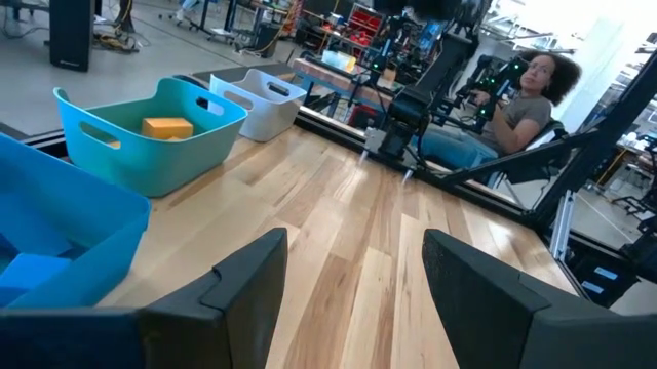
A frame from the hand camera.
Q: Along the line the hand is pointing, how far ahead of the fingertips does the teal bin seen at x=149, y=165 lie?
A: 22.2 cm
Q: Is 13 cm more than the distance from the fingertips to the blue block seen at x=31, y=270? Answer yes or no.
A: no
Q: how far sideways is the teal bin seen at x=149, y=165 from the tool tip
A: 19.3 cm left
